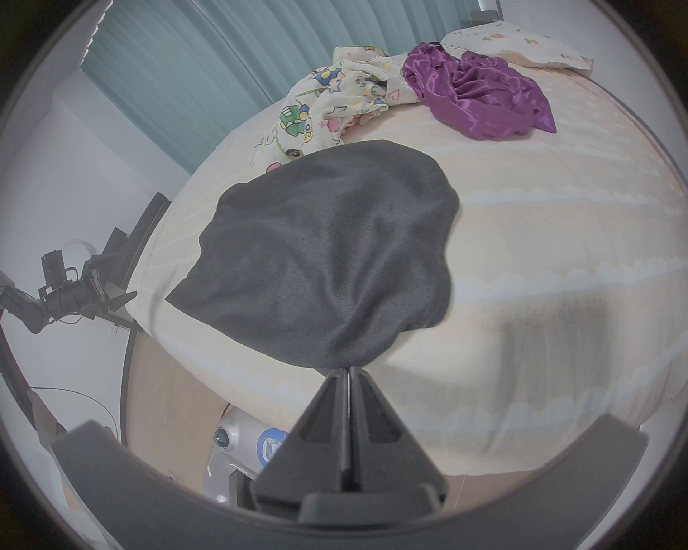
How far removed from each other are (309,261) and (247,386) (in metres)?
0.120

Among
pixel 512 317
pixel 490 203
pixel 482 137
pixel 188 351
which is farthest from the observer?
pixel 188 351

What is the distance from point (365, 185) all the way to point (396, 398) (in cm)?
14.0

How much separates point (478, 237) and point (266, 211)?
18.5 centimetres

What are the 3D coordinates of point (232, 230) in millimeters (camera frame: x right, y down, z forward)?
(-122, -49, 183)

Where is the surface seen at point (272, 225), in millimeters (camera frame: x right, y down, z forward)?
(-61, -43, 151)

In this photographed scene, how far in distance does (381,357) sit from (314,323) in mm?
45

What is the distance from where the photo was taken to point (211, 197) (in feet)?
1.284

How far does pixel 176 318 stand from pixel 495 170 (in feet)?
1.438

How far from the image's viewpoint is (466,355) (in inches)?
3.44

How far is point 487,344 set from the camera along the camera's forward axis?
8.5 centimetres

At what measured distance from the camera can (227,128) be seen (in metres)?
1.343

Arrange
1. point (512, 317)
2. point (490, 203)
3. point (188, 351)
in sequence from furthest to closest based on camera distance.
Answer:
1. point (188, 351)
2. point (490, 203)
3. point (512, 317)

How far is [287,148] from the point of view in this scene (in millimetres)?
213

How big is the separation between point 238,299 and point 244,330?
0.029m

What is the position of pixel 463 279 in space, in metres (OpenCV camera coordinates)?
(0.076, 0.002, 0.105)

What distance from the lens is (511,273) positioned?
9.2 cm

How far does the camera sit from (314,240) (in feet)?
0.399

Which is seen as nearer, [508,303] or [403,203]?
[508,303]

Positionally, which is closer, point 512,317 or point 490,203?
point 512,317

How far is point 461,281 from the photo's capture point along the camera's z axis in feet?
0.344

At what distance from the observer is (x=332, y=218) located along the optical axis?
121 millimetres

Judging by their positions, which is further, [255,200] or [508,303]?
[255,200]
